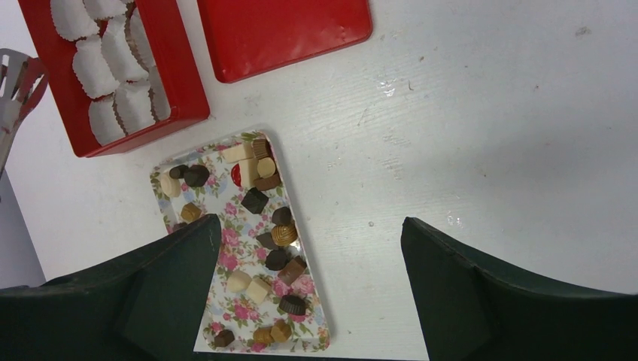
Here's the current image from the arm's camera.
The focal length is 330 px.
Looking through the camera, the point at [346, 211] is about 38.6 centimetres away.
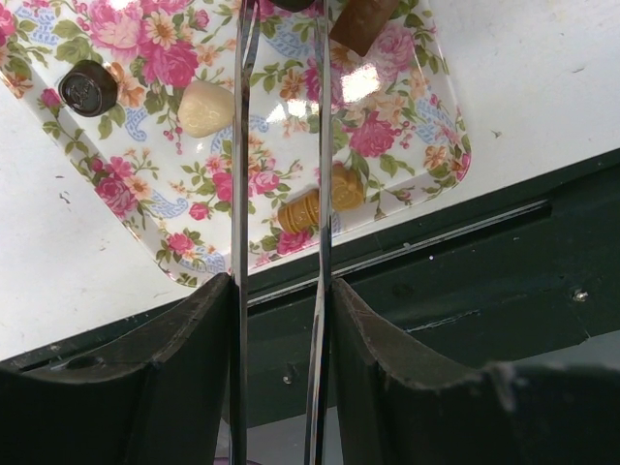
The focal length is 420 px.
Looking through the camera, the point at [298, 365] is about 36.2 centimetres away.
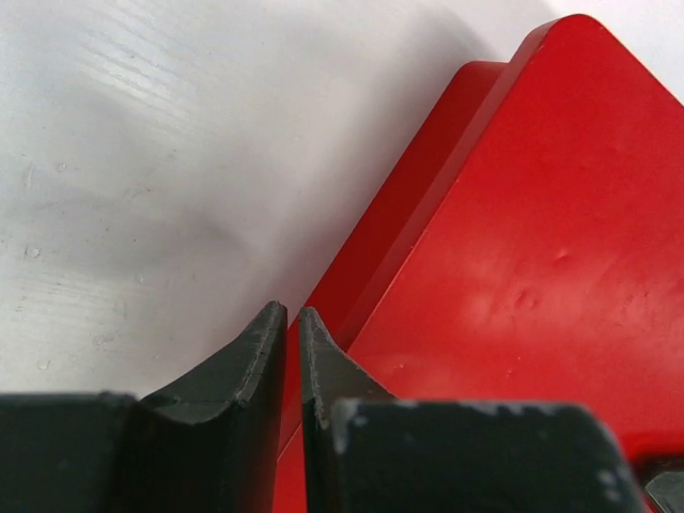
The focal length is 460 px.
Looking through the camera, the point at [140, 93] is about 14.2 centimetres away.
